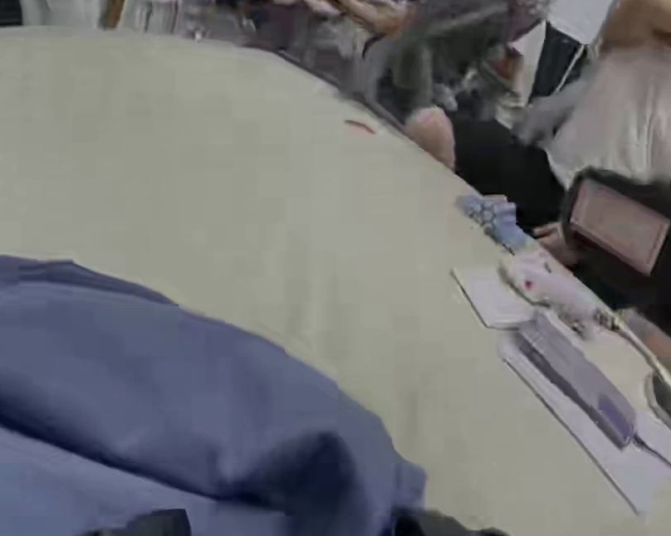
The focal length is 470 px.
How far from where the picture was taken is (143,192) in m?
0.376

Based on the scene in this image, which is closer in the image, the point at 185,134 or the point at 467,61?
the point at 185,134

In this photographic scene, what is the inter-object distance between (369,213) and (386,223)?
0.070 feet

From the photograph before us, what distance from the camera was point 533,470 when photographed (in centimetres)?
31.5

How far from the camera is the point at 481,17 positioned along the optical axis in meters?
1.140

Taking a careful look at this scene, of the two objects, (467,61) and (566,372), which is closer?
(566,372)

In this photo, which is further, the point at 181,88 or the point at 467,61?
the point at 467,61

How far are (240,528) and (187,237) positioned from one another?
0.242 m

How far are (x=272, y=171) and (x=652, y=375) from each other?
0.547m

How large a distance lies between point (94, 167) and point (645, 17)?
102.0 cm

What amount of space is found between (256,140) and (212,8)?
14.475 feet

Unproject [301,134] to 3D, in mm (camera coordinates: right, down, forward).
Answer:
(-45, -185, 639)

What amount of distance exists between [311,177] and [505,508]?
39.0cm

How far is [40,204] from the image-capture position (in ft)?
1.022

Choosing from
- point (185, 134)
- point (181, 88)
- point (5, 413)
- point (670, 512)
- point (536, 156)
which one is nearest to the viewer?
point (5, 413)

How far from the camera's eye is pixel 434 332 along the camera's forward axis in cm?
39.6

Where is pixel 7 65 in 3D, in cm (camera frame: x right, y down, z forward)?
(-42.4, -28.2, 49.3)

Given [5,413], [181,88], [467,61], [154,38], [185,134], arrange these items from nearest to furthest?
1. [5,413]
2. [185,134]
3. [181,88]
4. [154,38]
5. [467,61]

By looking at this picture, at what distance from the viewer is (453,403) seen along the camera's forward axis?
335 mm

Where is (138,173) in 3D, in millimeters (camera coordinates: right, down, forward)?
(-176, -88, 398)

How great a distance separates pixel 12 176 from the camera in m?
0.323

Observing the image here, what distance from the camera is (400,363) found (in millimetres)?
345

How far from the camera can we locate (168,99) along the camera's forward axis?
0.566 m
